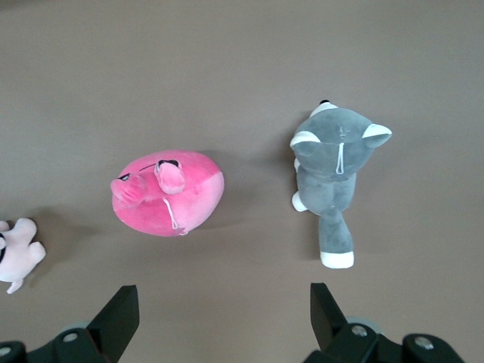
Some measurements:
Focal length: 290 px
L/R of the pink toy at 169,190 w.r.t. gripper ... left
the pink toy at 169,190 above/below tool axis (wrist cam) (cm; positive means up) ... 2
tool tip to the pink toy at 169,190 along axis (cm) ... 23
